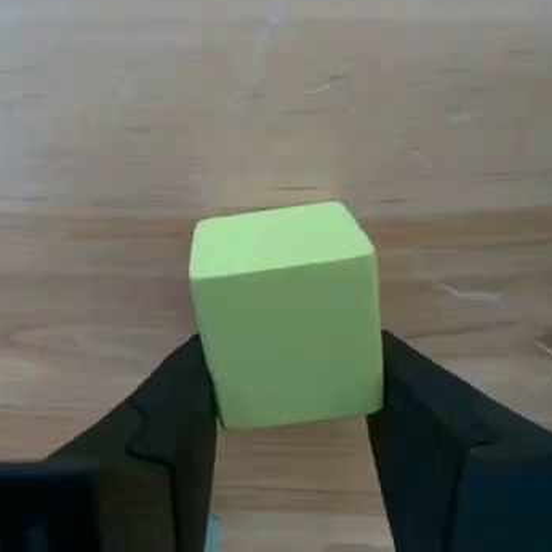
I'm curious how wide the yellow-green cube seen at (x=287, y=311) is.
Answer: approximately 3.0cm
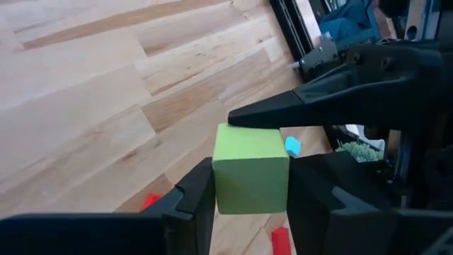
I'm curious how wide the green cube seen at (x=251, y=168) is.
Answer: approximately 2.9cm
